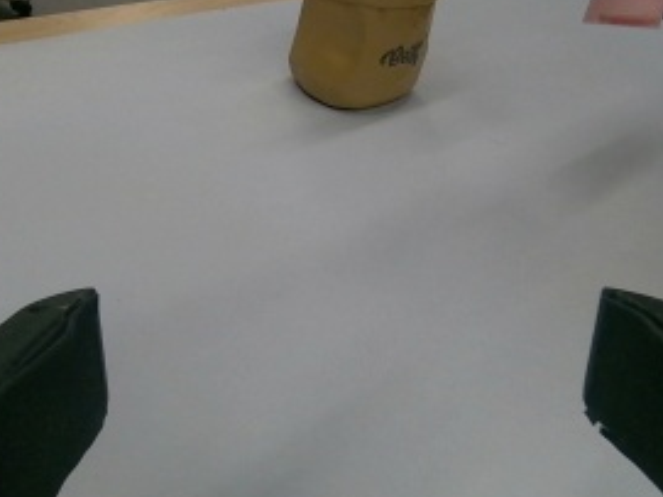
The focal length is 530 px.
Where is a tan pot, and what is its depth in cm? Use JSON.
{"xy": [363, 47], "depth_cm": 29.3}
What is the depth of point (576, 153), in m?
0.313
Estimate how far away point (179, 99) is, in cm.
31.2
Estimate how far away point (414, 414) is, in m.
0.175
